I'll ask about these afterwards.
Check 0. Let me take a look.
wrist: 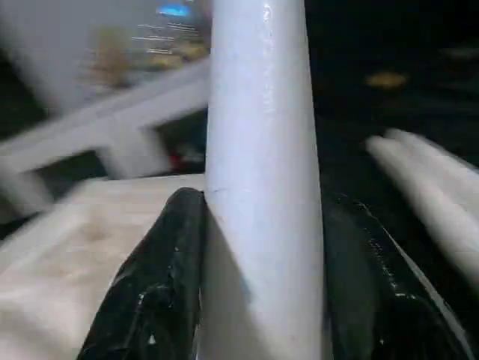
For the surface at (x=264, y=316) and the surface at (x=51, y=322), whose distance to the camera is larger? The surface at (x=51, y=322)
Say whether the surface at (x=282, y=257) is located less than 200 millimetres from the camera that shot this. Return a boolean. True
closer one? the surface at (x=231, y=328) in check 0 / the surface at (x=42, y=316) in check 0 The surface at (x=231, y=328) in check 0
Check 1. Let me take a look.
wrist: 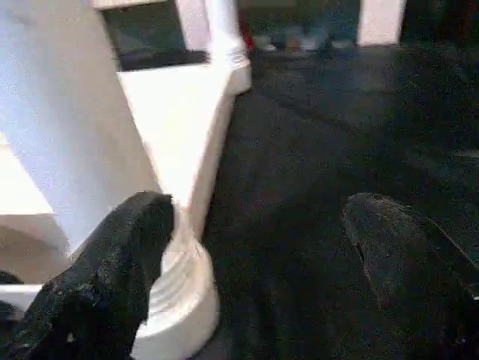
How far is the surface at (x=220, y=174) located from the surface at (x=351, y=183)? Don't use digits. One hundred fifteen millimetres
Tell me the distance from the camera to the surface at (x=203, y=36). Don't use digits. Six hundred sixty-two millimetres
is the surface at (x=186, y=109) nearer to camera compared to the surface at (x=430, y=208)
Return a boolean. False
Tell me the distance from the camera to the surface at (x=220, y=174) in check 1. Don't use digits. Two hundred seventy-six millimetres
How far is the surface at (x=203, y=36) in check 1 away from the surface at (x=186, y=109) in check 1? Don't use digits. Three hundred sixty-seven millimetres
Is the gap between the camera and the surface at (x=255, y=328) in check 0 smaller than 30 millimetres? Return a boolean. False
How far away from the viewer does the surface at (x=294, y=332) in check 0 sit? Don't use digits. Eighty-six millimetres
